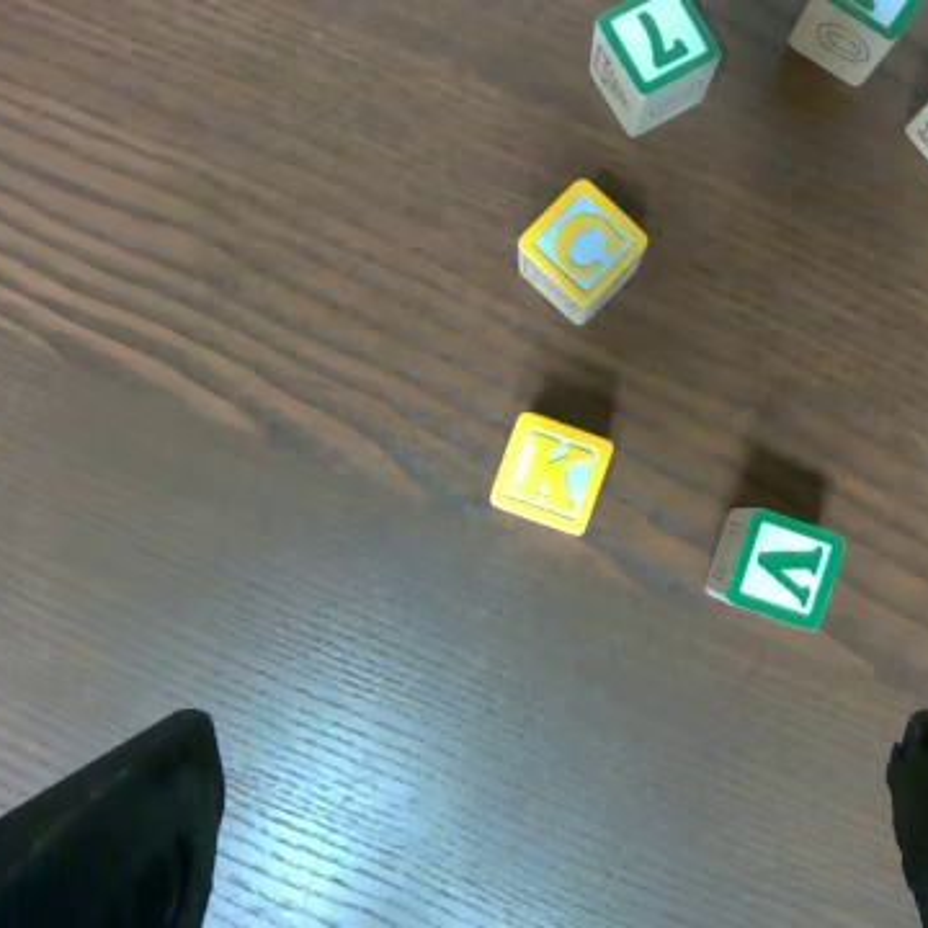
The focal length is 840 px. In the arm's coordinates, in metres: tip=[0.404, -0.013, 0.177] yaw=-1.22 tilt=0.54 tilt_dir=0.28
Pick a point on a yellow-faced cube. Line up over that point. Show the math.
Yellow-faced cube: at (552, 473)
Going straight down, the gripper lands at: (522, 609)
Offset right in the picture ≈ 0.008 m
Offset up in the picture ≈ 0.044 m
Picture right, in the arm's axes = (cos(yaw), sin(yaw)) = (cos(-1.22), sin(-1.22)) = (0.344, -0.939)
Picture up, in the arm's axes = (-sin(yaw), cos(yaw)) = (0.939, 0.344)
Move = offset right × picture right + offset up × picture up = 0.008 × (0.344, -0.939) + 0.044 × (0.939, 0.344) = (0.044, 0.008) m
Target = tip + move = (0.404, -0.013) + (0.044, 0.008) = (0.448, -0.005) m
Distance to move = √(0.044² + 0.008²) = 0.045 m
Lined up before the move (within 0.02 m)? 0.045 ≥ 0.02, so no
